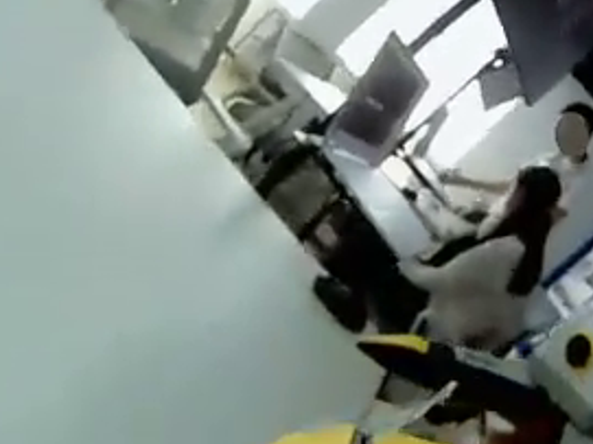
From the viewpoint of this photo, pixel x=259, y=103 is 2182 mm away.
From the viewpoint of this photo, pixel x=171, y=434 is 299 mm away.
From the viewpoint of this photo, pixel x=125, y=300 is 364 mm away.
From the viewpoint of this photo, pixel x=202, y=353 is 387 mm away.
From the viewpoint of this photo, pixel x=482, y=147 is 3951 mm away.
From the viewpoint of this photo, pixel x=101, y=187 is 445 mm away.
